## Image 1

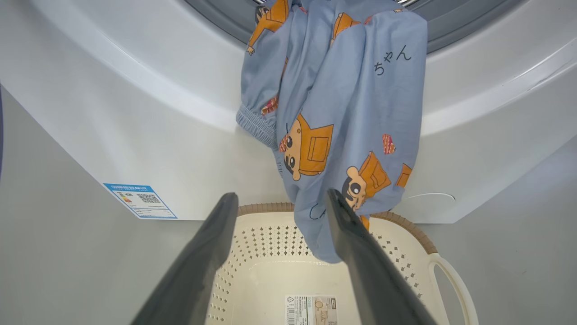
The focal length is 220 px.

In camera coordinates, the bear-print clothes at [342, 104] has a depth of 16 centimetres.
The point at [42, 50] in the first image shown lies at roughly 15 centimetres from the camera.
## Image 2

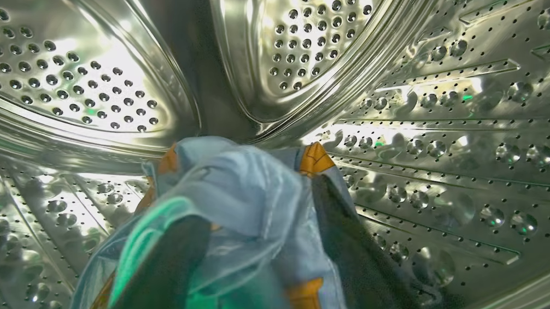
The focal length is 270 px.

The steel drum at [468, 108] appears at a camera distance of 20 centimetres.
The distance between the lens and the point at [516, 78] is 18 centimetres.
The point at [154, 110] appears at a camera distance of 30 centimetres.
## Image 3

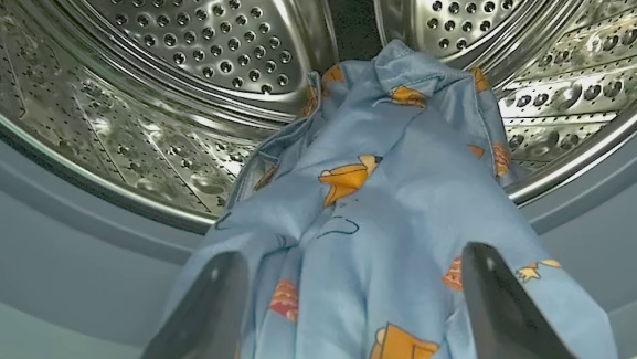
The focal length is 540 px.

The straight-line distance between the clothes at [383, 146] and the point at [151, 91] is 33 centimetres.
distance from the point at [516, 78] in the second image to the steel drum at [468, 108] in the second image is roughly 3 centimetres
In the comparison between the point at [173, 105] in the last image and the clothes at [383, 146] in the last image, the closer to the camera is the clothes at [383, 146] in the last image.
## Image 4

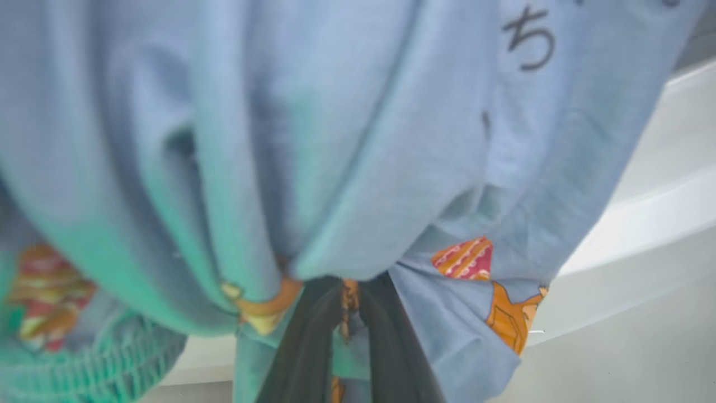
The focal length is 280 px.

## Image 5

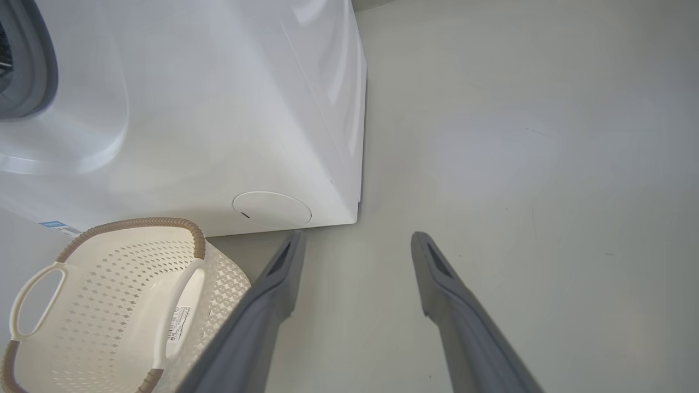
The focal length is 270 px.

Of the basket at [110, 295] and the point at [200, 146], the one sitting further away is the basket at [110, 295].
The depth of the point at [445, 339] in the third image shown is 15 centimetres.
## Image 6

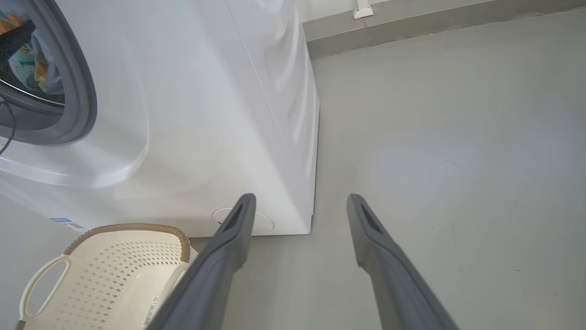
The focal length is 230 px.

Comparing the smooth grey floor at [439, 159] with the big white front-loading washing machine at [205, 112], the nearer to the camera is the big white front-loading washing machine.
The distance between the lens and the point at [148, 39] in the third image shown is 50 centimetres.
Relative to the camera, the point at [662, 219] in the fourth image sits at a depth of 11 centimetres.
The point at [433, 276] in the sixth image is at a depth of 34 centimetres.
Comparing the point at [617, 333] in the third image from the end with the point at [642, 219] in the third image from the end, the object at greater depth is the point at [617, 333] in the third image from the end.
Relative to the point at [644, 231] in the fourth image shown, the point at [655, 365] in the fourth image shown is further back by 26 centimetres.
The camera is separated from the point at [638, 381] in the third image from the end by 35 centimetres.
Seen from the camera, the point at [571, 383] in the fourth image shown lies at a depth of 34 centimetres.
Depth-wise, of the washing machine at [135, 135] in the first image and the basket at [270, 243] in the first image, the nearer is the washing machine.
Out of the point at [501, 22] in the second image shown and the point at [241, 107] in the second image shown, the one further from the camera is the point at [241, 107] in the second image shown.
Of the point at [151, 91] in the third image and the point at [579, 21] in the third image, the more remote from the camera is the point at [151, 91] in the third image.
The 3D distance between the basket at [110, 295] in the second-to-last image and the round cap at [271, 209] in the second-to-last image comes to 33 centimetres.
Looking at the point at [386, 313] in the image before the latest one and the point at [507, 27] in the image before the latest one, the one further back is the point at [507, 27] in the image before the latest one.
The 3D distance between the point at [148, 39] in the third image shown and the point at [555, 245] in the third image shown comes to 41 centimetres.
